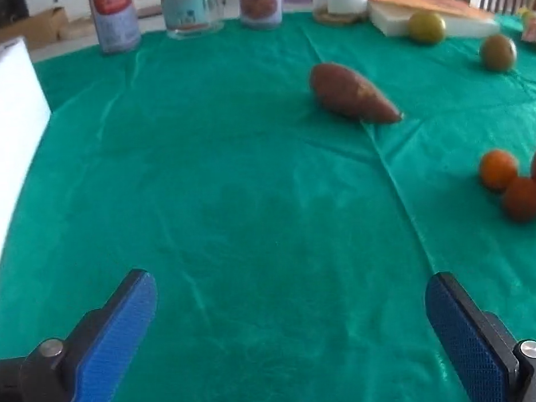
What depth would a depth sensor at the camera report for the brown sweet potato in cm? Answer: 28.1 centimeters
What's the range from the camera to the white foam box in cm? Answer: 44.1 centimeters
How wide is the brown sweet potato, so I know how far to open the claw in cm? Answer: 3.7 centimeters
How far do you reckon the brown sweet potato at (x=345, y=92) is from the white foam box at (x=390, y=17) in cm? Answer: 23.9 centimeters
